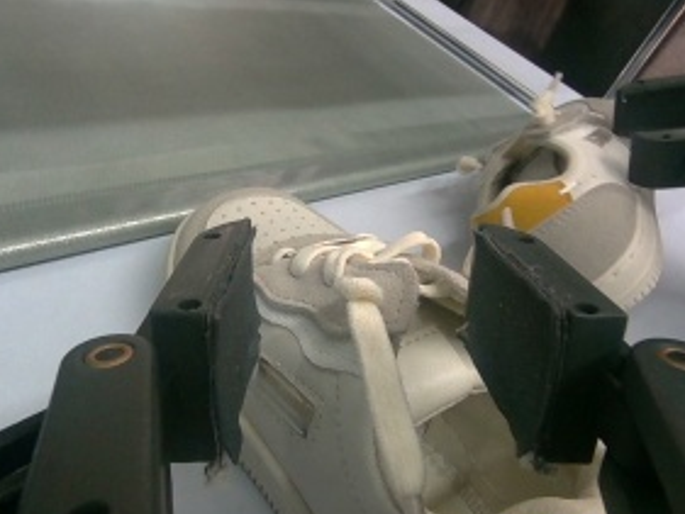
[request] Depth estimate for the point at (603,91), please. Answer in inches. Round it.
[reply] about 51 inches
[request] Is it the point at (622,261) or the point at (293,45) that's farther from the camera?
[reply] the point at (293,45)
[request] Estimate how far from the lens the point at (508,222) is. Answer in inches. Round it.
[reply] about 9 inches
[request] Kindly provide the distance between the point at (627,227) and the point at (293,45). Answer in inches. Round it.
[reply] about 10 inches
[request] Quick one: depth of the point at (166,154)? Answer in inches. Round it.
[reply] about 9 inches
